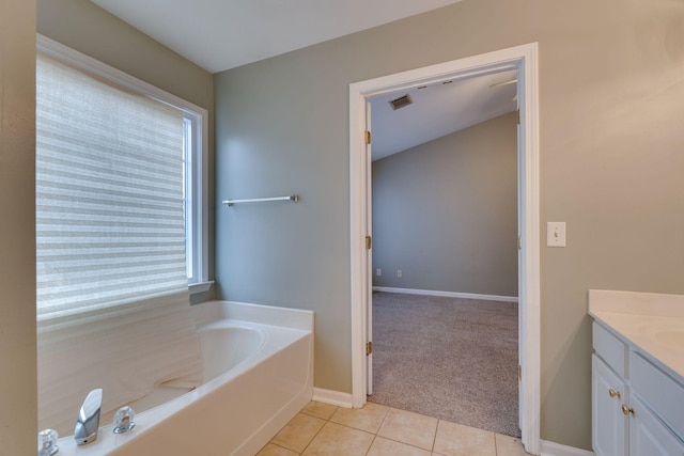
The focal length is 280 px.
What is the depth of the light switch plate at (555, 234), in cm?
140.8
